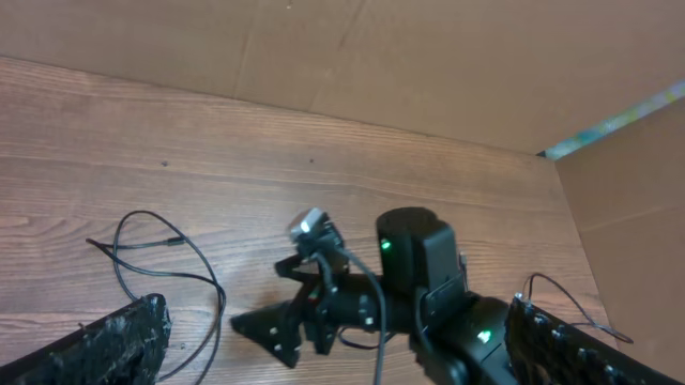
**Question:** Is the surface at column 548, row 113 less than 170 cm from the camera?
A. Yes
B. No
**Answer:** A. Yes

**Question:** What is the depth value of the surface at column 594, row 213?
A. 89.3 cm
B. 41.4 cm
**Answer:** A. 89.3 cm

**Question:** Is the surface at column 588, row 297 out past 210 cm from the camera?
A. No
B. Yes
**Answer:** A. No

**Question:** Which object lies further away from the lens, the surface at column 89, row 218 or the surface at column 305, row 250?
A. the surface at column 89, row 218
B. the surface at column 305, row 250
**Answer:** A. the surface at column 89, row 218

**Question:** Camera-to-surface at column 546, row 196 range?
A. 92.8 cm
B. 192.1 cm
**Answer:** A. 92.8 cm

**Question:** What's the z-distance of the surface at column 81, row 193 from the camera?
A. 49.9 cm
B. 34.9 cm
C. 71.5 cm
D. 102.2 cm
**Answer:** A. 49.9 cm

